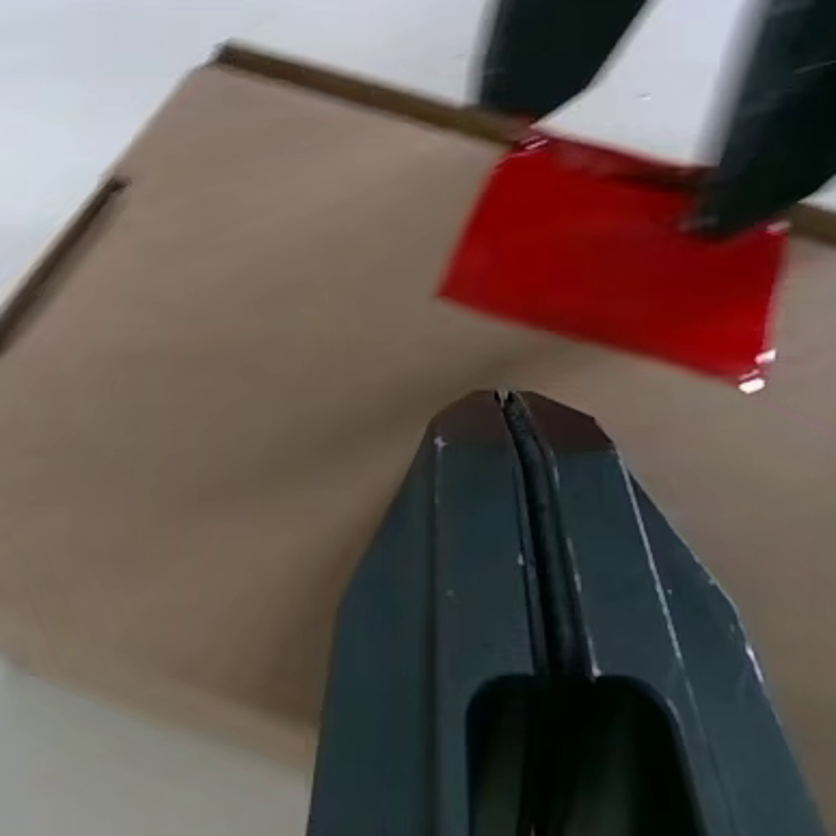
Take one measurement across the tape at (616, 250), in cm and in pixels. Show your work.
Real span ≈ 4.3 cm
Opposite edges: (474, 210), (773, 295)
Apparent span = √((773 − 474)² + (295 − 210)²) = 311 px
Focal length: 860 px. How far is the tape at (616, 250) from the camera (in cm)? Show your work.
Distance from the camera = focal length × real span / apparent span = 860 × 4.3 / 311 = 11.9 cm
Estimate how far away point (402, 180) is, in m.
0.126
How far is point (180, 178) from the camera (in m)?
0.125
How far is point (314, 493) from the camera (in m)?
0.097
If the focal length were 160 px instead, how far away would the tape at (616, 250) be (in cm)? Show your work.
Distance from the camera = focal length × real span / apparent span = 160 × 4.3 / 311 = 2.2 cm
